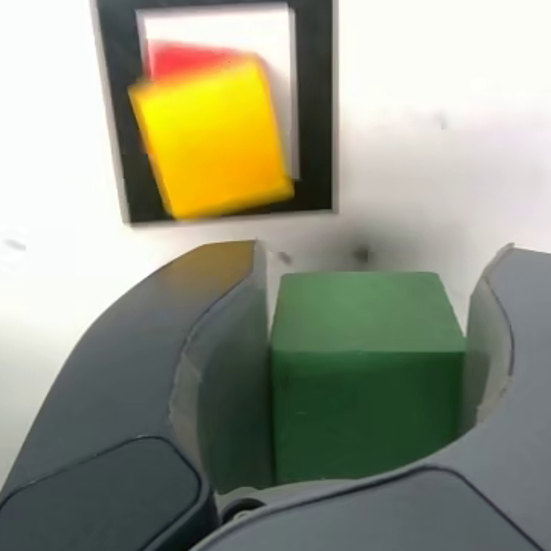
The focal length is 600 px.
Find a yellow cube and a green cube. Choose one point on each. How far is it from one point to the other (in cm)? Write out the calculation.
Yellow cube: at (206, 124), depth ≈ 17.9 cm
Green cube: at (364, 408), depth ≈ 11.7 cm
Offset in the image plane ≈ 8.3 cm
Depth offset = 17.9 − 11.7 = 6.2 cm
Straight-line distance = √(offset in the image plane² + depth offset²) = √(8.3² + 6.2²) = 10.4 cm
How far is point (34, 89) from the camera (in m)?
0.245
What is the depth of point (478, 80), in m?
0.259
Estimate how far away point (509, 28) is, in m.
0.250
